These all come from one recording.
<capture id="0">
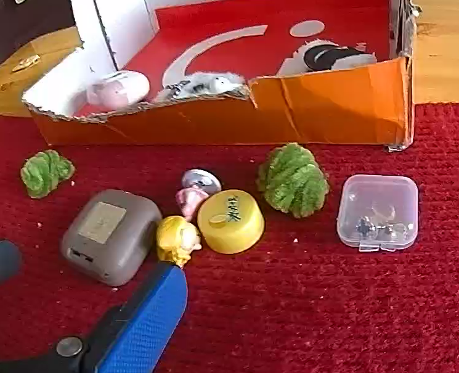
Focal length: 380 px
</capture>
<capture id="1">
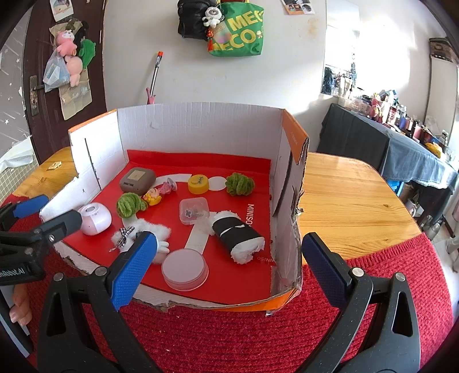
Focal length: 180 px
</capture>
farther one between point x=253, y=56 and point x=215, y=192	point x=253, y=56
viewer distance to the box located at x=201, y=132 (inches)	9.9
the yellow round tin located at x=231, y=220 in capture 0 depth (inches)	6.8
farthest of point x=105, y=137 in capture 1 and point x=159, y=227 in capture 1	point x=105, y=137 in capture 1
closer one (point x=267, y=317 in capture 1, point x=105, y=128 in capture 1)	point x=267, y=317 in capture 1
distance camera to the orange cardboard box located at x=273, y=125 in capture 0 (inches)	7.8
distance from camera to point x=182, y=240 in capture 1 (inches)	6.9
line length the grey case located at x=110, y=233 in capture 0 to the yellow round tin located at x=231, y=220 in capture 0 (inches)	2.4
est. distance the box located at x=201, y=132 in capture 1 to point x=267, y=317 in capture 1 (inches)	9.5
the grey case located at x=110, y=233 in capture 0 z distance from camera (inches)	7.1
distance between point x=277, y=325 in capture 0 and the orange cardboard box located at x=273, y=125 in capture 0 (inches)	4.1
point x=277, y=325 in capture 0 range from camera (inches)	5.6
